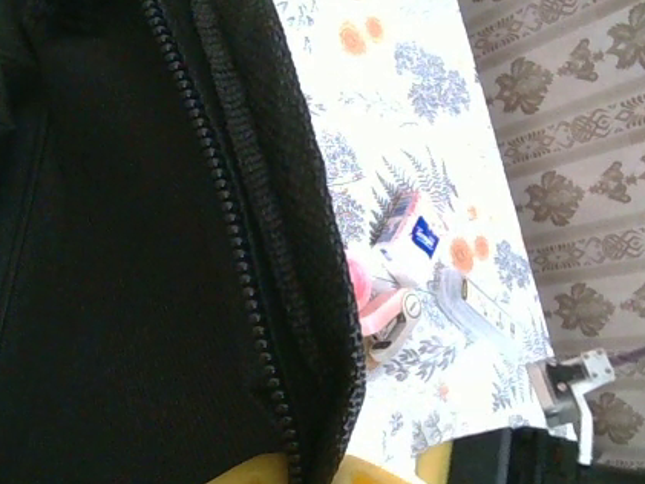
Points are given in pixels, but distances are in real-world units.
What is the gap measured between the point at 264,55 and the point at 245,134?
0.40 inches

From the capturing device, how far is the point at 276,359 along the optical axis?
0.08 metres

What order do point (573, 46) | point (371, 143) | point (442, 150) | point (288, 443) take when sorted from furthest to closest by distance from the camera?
point (573, 46) > point (442, 150) > point (371, 143) > point (288, 443)

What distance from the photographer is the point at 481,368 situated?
1.982 feet

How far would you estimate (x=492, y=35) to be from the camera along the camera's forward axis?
29.58 inches

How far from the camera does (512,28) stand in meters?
0.73

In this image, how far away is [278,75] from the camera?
76 mm

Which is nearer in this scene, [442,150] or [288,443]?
[288,443]

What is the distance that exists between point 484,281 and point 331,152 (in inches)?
9.41

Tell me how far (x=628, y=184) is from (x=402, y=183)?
0.943 feet

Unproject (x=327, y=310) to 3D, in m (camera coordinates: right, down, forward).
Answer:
(0.001, 0.009, 0.075)

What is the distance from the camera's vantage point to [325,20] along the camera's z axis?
1.768ft

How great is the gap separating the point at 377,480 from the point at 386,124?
0.51 meters

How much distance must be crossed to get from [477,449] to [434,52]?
0.44 m

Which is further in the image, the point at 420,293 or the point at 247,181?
the point at 420,293

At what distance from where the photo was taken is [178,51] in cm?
8.1

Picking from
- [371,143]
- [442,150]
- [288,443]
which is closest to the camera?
[288,443]

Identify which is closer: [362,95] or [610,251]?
[362,95]

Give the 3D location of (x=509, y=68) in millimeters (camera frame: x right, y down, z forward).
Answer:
(227, -211, 746)

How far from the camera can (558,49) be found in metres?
0.70

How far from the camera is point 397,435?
1.641 ft

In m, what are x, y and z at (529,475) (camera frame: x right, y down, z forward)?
(0.122, 0.138, 0.350)

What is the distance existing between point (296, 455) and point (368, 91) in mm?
516
